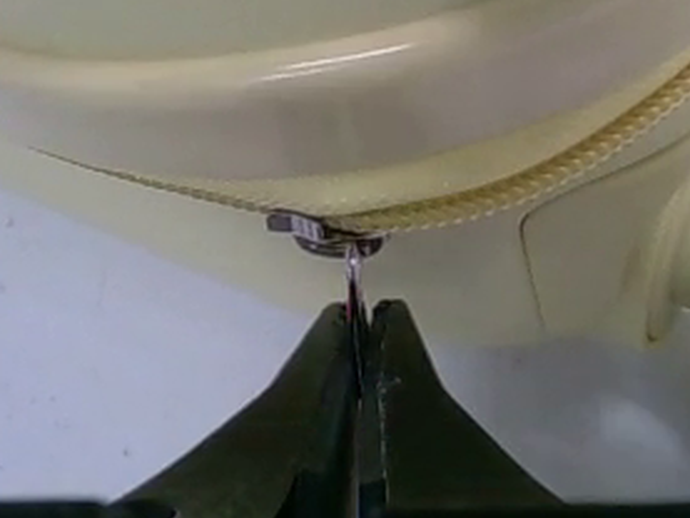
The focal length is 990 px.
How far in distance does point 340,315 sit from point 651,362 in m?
0.085

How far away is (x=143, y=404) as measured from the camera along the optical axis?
228 mm

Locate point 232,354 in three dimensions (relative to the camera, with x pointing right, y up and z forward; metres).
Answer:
(-0.025, -0.021, 0.227)

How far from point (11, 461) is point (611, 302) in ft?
0.458

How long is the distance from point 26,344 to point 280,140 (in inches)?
6.46

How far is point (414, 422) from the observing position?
0.319ft

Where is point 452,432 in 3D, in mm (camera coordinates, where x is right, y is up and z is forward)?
(10, -16, 94)

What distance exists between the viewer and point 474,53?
0.093 m

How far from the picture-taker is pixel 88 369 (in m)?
0.238

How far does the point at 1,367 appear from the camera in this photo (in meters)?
0.246

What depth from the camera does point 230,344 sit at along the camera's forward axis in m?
0.229

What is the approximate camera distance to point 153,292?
243mm

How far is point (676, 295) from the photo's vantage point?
0.606 feet

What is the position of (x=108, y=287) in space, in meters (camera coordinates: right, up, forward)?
(-0.058, -0.007, 0.248)

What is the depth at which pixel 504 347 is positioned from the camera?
0.672ft

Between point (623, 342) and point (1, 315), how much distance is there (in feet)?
0.503
